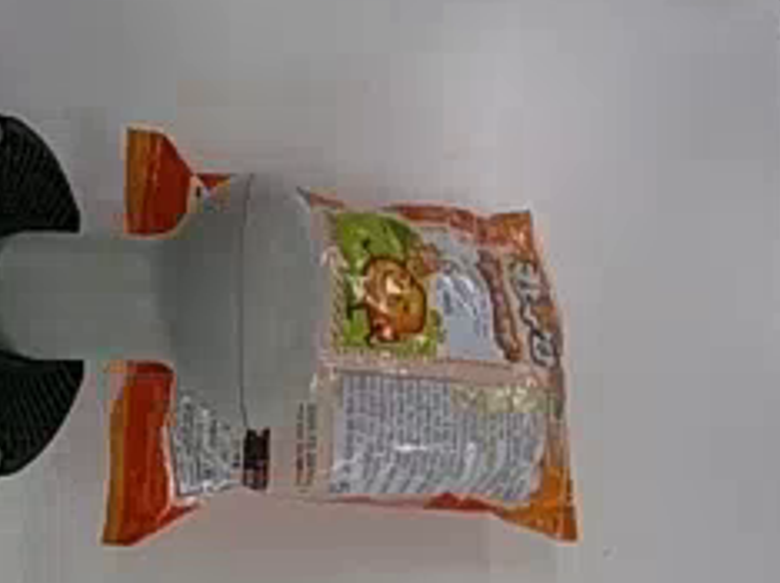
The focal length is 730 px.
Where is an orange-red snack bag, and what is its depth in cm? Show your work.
Location: (461, 361)
Edges: (335, 201), (339, 500)
Apparent span = sqrt((339 - 335)^2 + (500 - 201)^2) = 299 px
Real span: about 13.1 cm
Depth = focal length * real span / apparent span = 730 * 13.1 / 299 = 32.0 cm
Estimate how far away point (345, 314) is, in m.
0.30
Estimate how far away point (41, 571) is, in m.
0.29
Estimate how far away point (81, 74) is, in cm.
34.9
